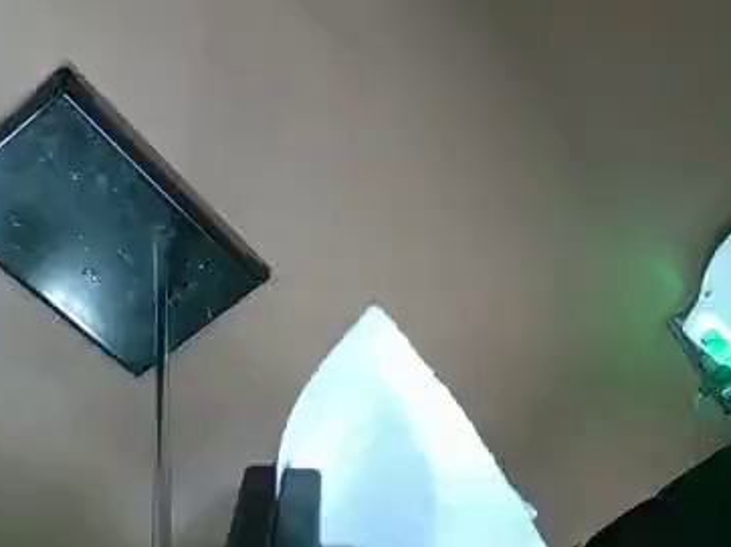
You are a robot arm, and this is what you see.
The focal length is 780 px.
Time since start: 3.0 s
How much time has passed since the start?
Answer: 3.0 s have passed since the start.
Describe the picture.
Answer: A bright white pointed sheet stands by dark gripper fingers on a brownish surface, with a shiny black rectangular object and thin rod to the left and a white object with a green glow at the right edge.
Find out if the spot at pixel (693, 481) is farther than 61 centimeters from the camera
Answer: yes
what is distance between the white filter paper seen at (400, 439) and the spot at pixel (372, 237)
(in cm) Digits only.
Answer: 43.3
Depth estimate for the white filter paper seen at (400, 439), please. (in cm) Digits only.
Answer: 16.6
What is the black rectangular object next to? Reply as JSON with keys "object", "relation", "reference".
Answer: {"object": "black rectangular object", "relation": "to the left of", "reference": "white pointed sheet"}
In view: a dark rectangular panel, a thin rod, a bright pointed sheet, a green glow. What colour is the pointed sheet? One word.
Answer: White
